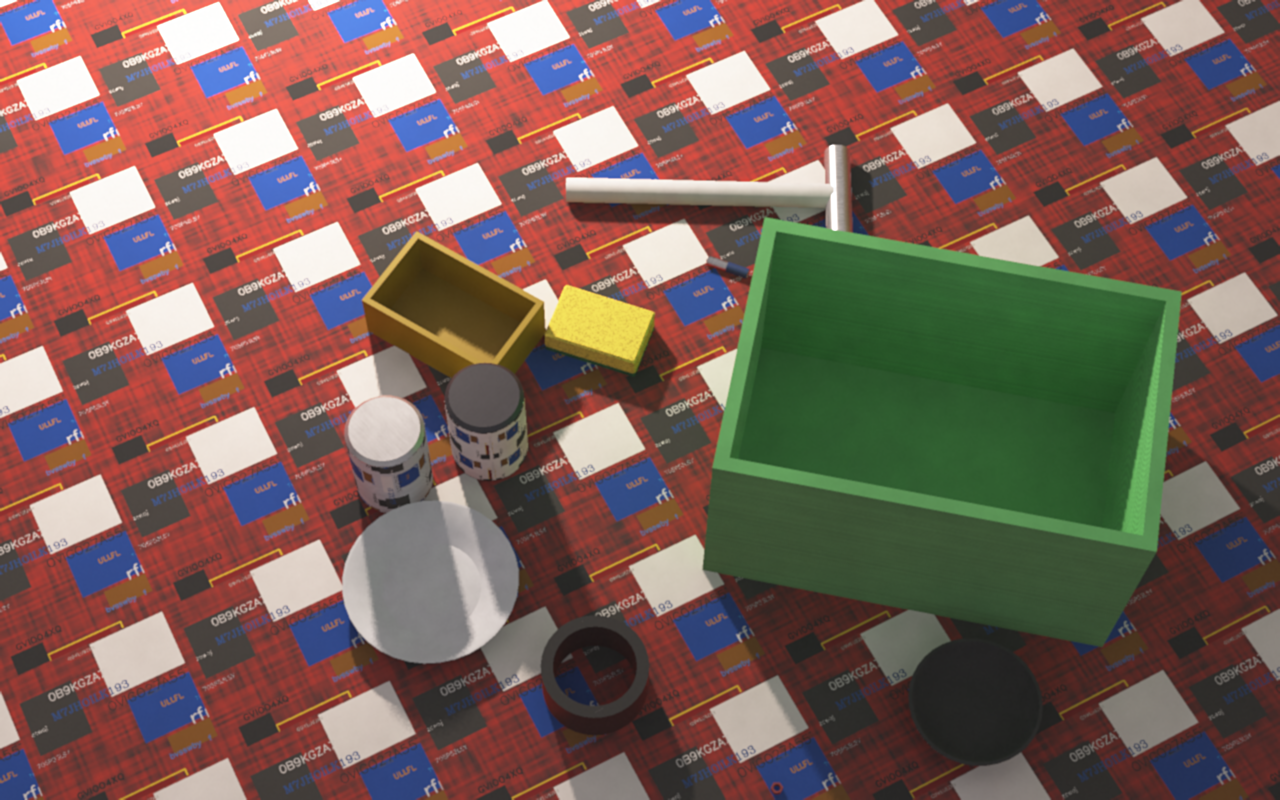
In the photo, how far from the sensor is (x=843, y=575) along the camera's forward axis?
1.94m

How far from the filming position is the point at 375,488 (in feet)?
6.44

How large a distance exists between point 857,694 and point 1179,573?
0.34m

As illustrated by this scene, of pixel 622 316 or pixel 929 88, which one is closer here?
pixel 622 316

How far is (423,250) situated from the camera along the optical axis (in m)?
2.10

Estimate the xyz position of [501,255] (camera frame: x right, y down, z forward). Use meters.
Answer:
(-0.142, -0.148, 2.150)

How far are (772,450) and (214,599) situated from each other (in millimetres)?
552

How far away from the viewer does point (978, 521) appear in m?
1.78

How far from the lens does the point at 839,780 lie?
189.4cm

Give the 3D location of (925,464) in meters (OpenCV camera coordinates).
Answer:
(0.278, 0.063, 2.041)

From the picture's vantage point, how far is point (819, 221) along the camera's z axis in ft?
7.13

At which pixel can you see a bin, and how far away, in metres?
[452,310], 2.115 metres

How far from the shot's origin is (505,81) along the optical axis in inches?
88.69

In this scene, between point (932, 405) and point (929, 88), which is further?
point (929, 88)

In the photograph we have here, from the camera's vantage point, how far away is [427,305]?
211.8cm

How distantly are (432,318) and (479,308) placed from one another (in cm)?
4.8

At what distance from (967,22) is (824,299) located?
0.48 meters

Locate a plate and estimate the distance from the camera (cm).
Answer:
(430, 581), 197.6 cm

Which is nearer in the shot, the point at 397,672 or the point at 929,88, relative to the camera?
the point at 397,672
